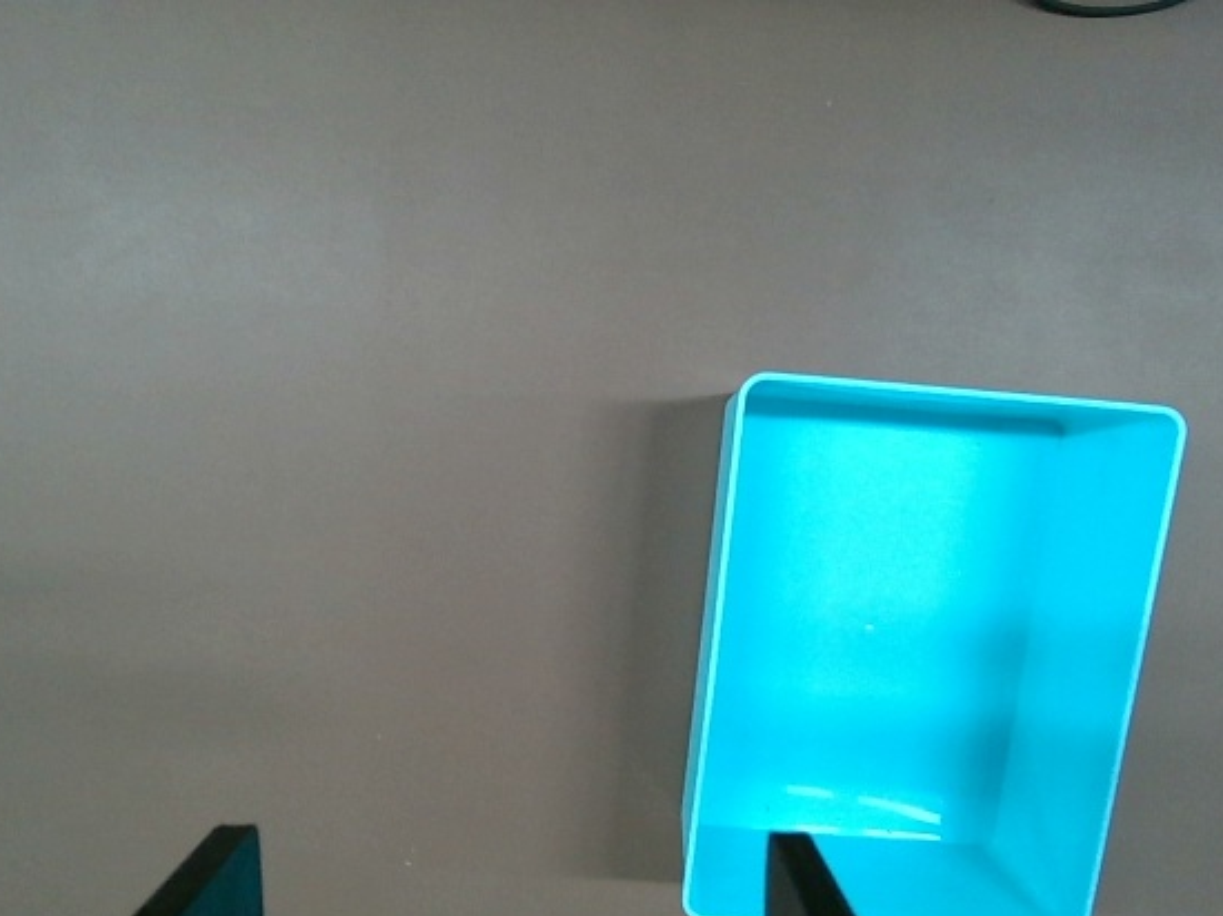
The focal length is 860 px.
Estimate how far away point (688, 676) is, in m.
0.584
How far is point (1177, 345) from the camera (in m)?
0.543
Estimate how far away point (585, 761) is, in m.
0.595
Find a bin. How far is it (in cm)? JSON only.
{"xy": [952, 401], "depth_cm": 49.4}
